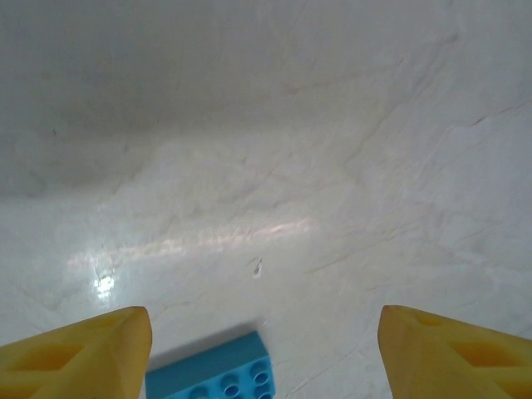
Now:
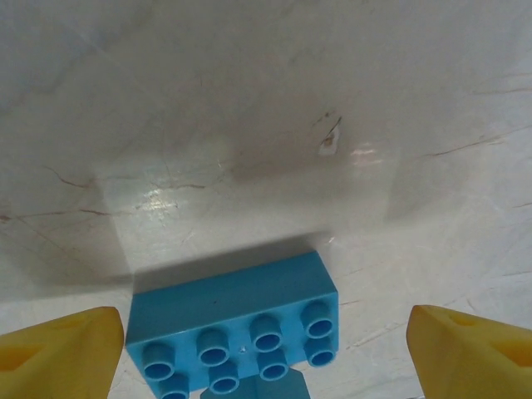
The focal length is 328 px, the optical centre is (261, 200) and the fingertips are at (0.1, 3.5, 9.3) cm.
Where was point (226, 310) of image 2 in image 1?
[205, 374]
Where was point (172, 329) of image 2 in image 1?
[174, 391]
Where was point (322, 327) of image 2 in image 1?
[262, 377]
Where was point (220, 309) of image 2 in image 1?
[202, 374]
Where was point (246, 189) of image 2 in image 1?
[213, 301]
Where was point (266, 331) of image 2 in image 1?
[230, 383]
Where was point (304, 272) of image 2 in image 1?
[249, 344]
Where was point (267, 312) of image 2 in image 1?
[230, 373]
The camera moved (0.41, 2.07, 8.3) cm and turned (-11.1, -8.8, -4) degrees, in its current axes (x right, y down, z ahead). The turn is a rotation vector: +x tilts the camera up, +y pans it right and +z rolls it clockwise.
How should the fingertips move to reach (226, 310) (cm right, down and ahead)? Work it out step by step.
In image 1: (205, 374)
Lens distortion: small
With the camera's turn undone = (205, 374) rotated by (11.1, 8.8, 4) degrees = (250, 295)
Parallax in x = 250 - 226 = 24 px
Pixels from centre = 250 - 261 = -11 px
Depth = (focal length * move right - pixels from centre * move ahead) / parallax = (328 * 0.41 - (-11) * 8.3) / 24 = (134.48 - (-91.3)) / 24 = 225.78 / 24 = 9.4 cm
Right of the camera = (x - centre x) * depth / focal length = (226 - 261) * 9.4 / 328 = -1.0 cm
Down from the camera = (y - centre y) * depth / focal length = (310 - 200) * 9.4 / 328 = 3.2 cm
From the fingertips = (right, down, depth) - fingertips = (-1.0, 3.2, 9.4) - (0.1, 3.5, 9.3) = (-1.1, -0.3, 0.1) cm
Would the fingertips close on that exact spot? yes
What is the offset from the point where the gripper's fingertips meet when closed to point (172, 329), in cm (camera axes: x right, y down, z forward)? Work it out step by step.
In image 1: (174, 391)
Lens distortion: small
With the camera's turn undone = (174, 391) rotated by (11.1, 8.8, 4) degrees = (222, 306)
Parallax in x = 222 - 172 = 50 px
Pixels from centre = 222 - 261 = -39 px
Depth = (focal length * move right - pixels from centre * move ahead) / parallax = (328 * 0.41 - (-39) * 8.3) / 50 = (134.48 - (-323.7)) / 50 = 458.18 / 50 = 9.2 cm
Right of the camera = (x - centre x) * depth / focal length = (172 - 261) * 9.2 / 328 = -2.5 cm
Down from the camera = (y - centre y) * depth / focal length = (329 - 200) * 9.2 / 328 = 3.6 cm
From the fingertips = (right, down, depth) - fingertips = (-2.5, 3.6, 9.2) - (0.1, 3.5, 9.3) = (-2.6, 0.1, -0.1) cm
Would the fingertips close on that exact spot? maybe
